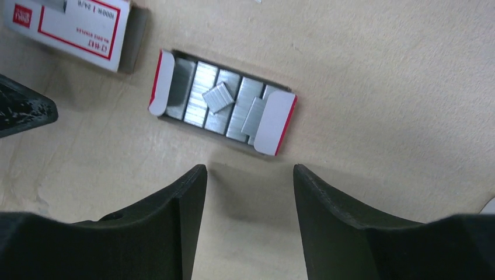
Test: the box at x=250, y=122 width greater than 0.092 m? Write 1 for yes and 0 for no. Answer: 0
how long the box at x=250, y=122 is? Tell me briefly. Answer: 0.07 m or so.
